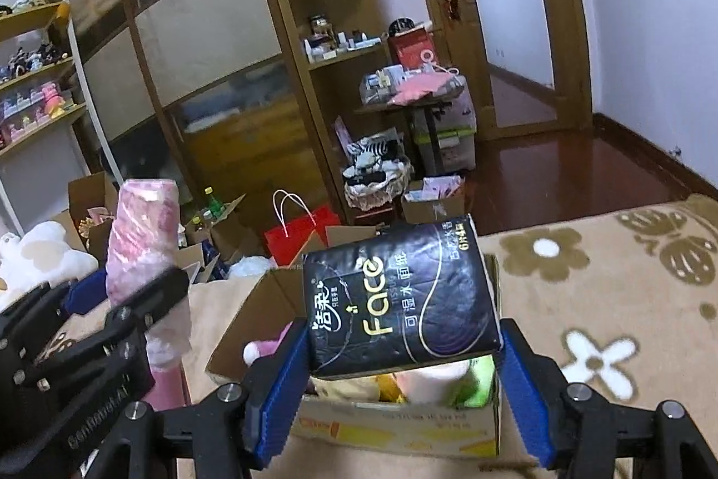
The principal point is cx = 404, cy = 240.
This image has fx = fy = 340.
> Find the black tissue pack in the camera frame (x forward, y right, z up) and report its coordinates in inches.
(4.2, 0.0, -0.8)
